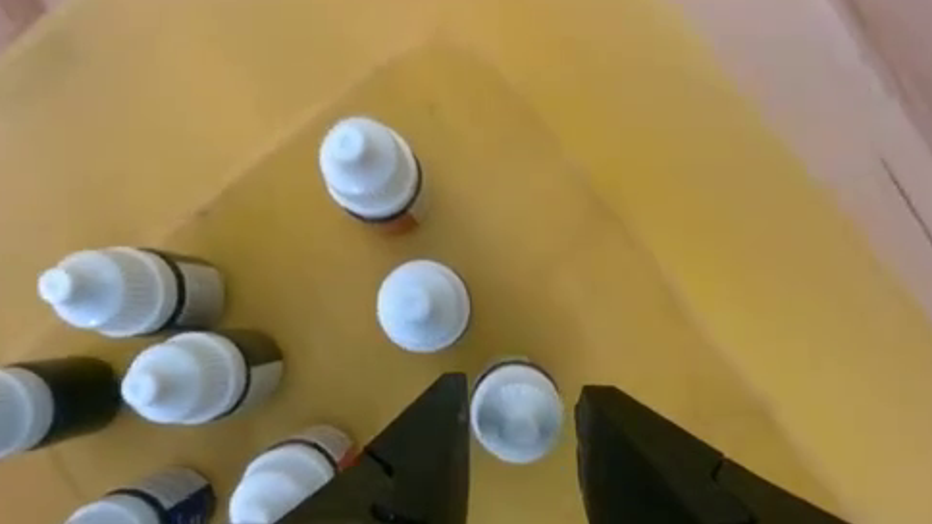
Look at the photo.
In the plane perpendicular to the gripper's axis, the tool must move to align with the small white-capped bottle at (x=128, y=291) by 3 inches left and 1 inch up.
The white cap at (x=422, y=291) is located 1 inch from the end effector's fingertips.
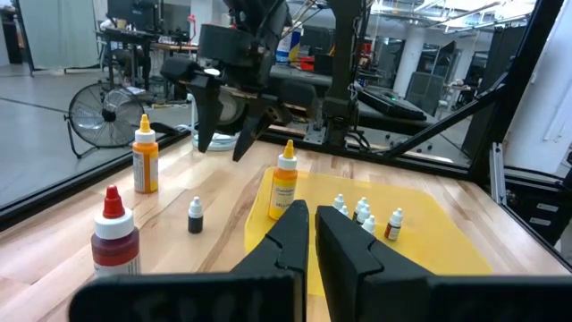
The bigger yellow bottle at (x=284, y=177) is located 12 inches from the end effector's fingertips.
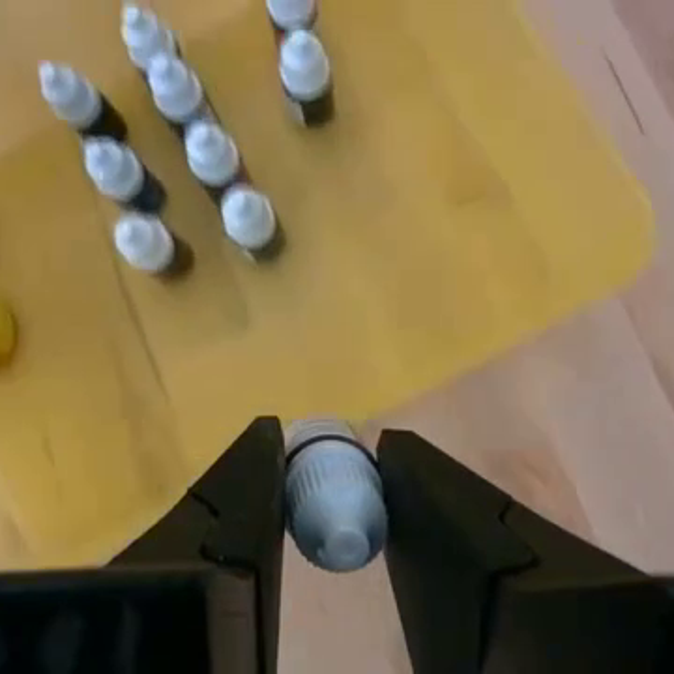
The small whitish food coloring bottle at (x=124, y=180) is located 6 inches from the end effector's fingertips.
